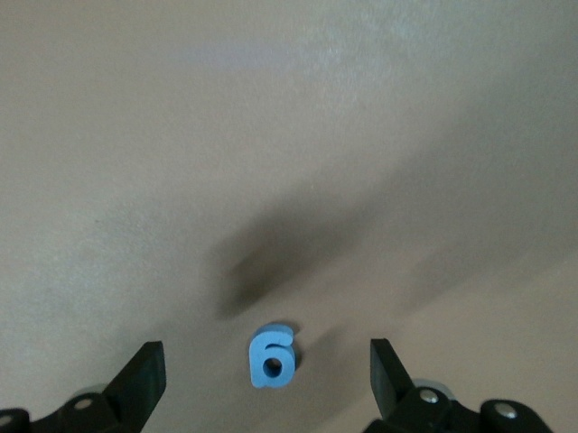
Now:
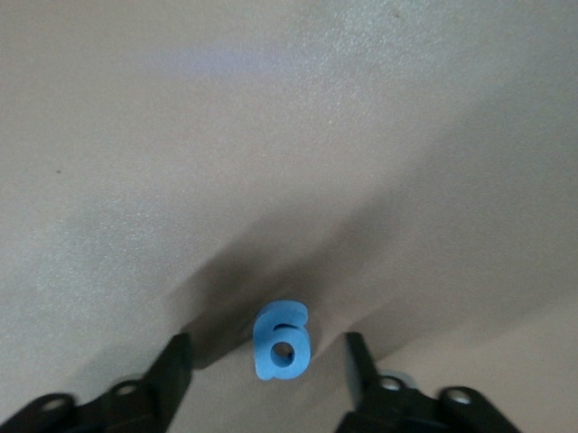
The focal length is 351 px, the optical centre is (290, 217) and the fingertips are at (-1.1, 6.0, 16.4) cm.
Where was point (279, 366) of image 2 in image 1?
[270, 377]
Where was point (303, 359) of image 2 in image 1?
[289, 370]
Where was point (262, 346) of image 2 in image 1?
[256, 361]
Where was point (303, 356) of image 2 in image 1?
[289, 368]
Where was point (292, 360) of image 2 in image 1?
[280, 372]
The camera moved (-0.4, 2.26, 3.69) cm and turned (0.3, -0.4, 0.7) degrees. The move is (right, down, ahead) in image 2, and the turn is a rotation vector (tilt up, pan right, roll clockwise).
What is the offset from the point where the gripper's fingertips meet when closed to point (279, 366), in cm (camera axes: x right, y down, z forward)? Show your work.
Match in image 1: (270, 377)
Lens distortion: small
Without the rotation = (270, 377) rotated by (-0.3, 0.4, -0.7) degrees = (274, 379)
Parallax in y = 379 - 366 = 13 px
Pixels from centre = 379 - 217 = 162 px
Depth = (focal length * move down - pixels from centre * move ahead) / parallax = (351 * 2.26 - 162 * 3.69) / 13 = (793.26 - 597.78) / 13 = 195.48 / 13 = 15.0 cm
Right of the camera = (x - centre x) * depth / focal length = (279 - 290) * 15.0 / 351 = -0.5 cm
Down from the camera = (y - centre y) * depth / focal length = (366 - 217) * 15.0 / 351 = 6.4 cm
From the fingertips = (right, down, depth) - fingertips = (-0.5, 6.4, 15.0) - (-1.1, 6.0, 16.4) = (0.6, 0.4, -1.4) cm
Between the fingers? yes
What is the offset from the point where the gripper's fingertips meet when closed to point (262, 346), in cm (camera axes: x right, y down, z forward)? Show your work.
Match in image 1: (256, 361)
Lens distortion: small
Without the rotation = (256, 361) rotated by (-0.3, 0.4, -0.7) degrees = (260, 363)
Parallax in y = 363 - 346 = 17 px
Pixels from centre = 363 - 217 = 146 px
Depth = (focal length * move down - pixels from centre * move ahead) / parallax = (351 * 2.26 - 146 * 3.69) / 17 = (793.26 - 538.74) / 17 = 254.52 / 17 = 15.0 cm
Right of the camera = (x - centre x) * depth / focal length = (262 - 290) * 15.0 / 351 = -1.2 cm
Down from the camera = (y - centre y) * depth / focal length = (346 - 217) * 15.0 / 351 = 5.5 cm
From the fingertips = (right, down, depth) - fingertips = (-1.2, 5.5, 15.0) - (-1.1, 6.0, 16.4) = (-0.1, -0.5, -1.4) cm
Between the fingers? yes
